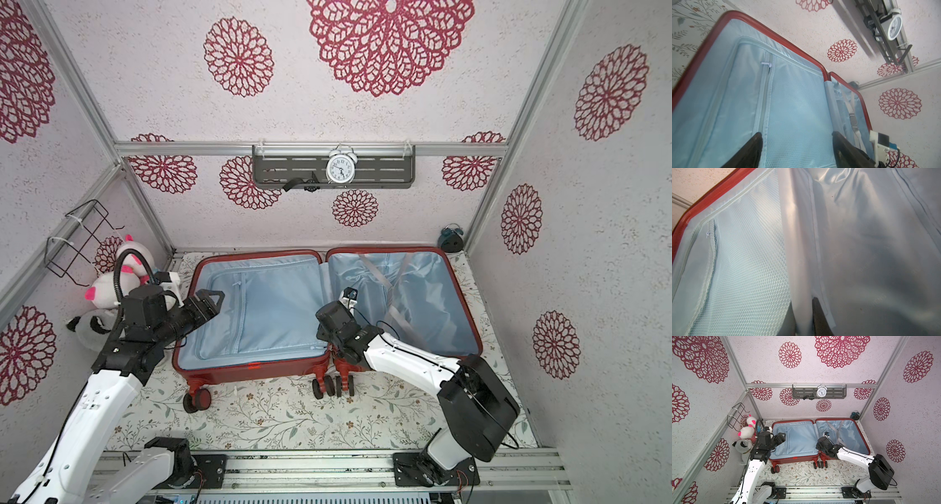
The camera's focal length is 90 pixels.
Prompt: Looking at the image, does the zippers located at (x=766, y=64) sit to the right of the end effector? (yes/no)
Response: No

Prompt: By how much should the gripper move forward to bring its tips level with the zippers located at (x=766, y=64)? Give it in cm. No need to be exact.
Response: Roughly 17 centimetres

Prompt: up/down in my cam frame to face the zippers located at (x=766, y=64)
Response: Up

